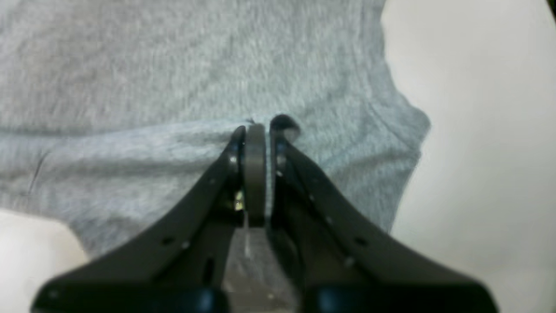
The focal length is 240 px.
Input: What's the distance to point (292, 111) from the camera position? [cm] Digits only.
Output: 18.3
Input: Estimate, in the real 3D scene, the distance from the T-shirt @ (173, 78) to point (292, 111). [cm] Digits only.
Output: 9.4
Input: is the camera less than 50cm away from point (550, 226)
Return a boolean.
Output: true
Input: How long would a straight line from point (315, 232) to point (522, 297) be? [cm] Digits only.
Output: 22.4
